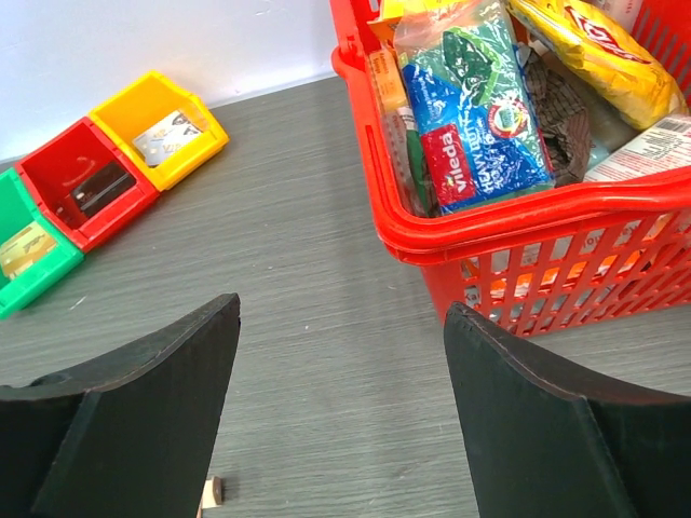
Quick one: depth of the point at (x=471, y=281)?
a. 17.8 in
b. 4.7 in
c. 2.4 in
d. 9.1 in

d

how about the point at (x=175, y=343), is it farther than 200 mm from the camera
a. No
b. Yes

a

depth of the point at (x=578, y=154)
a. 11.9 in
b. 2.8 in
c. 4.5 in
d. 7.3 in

a

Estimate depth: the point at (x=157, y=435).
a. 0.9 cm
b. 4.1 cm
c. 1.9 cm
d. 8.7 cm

d

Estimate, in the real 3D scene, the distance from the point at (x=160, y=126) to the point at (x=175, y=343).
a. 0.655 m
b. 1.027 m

a

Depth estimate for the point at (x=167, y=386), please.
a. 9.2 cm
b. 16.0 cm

a

